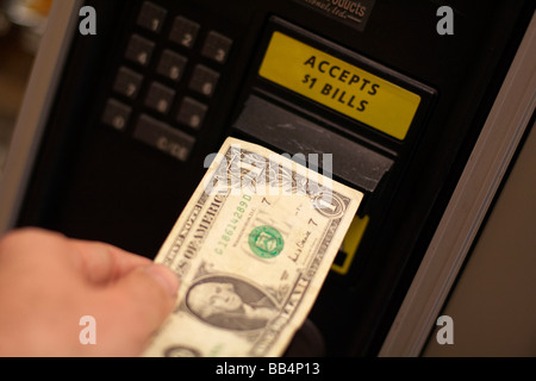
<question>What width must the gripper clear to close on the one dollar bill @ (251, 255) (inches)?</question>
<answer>2.8</answer>
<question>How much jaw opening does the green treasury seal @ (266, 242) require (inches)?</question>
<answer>0.6</answer>
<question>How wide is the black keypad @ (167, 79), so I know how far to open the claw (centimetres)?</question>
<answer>5.2</answer>
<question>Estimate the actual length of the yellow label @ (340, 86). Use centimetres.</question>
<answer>7.5</answer>
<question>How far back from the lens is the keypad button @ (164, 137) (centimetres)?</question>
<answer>49.5</answer>
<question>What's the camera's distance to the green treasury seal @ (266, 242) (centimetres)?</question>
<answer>45.5</answer>
